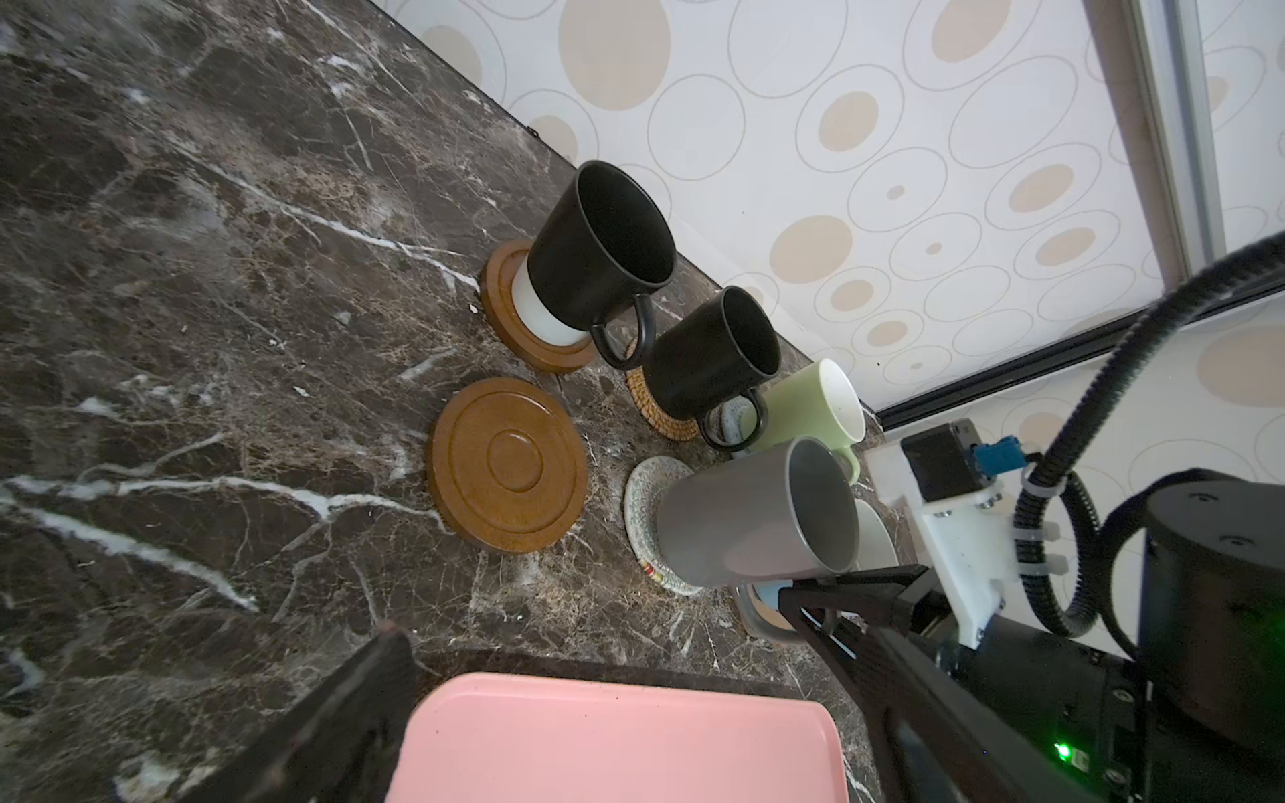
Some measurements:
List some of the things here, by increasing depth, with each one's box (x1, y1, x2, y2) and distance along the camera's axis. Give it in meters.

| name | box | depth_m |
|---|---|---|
| pink tray | [387, 673, 848, 803] | 0.231 |
| brown wooden coaster | [426, 377, 588, 554] | 0.290 |
| white mug | [511, 258, 588, 347] | 0.327 |
| black mug | [527, 160, 677, 370] | 0.341 |
| brown wooden coaster | [480, 240, 597, 373] | 0.343 |
| black mug | [643, 286, 780, 452] | 0.355 |
| speckled round coaster | [623, 456, 703, 596] | 0.371 |
| light green mug | [740, 359, 865, 482] | 0.416 |
| woven coaster | [626, 339, 699, 442] | 0.418 |
| speckled round coaster | [720, 396, 752, 458] | 0.495 |

